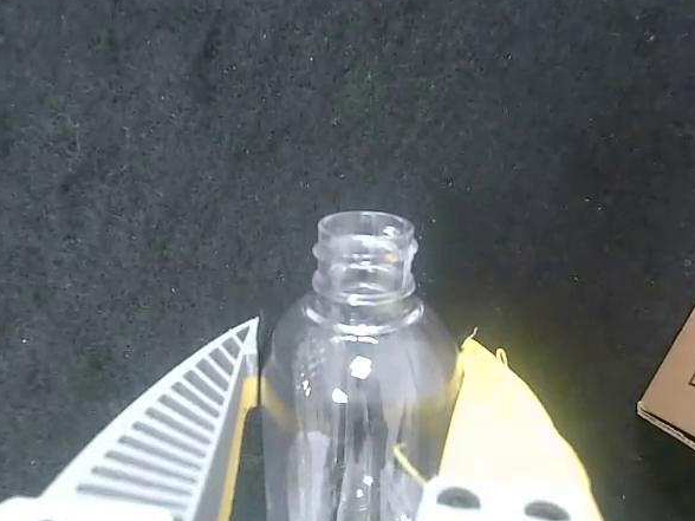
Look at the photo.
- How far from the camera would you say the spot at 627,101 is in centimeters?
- 17.3 cm
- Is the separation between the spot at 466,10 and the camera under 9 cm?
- no
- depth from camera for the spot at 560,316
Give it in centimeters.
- 17.7 cm
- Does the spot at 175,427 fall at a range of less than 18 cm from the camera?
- yes
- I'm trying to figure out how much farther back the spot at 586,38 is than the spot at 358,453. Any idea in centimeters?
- 6.4 cm
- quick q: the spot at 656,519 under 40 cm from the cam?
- yes
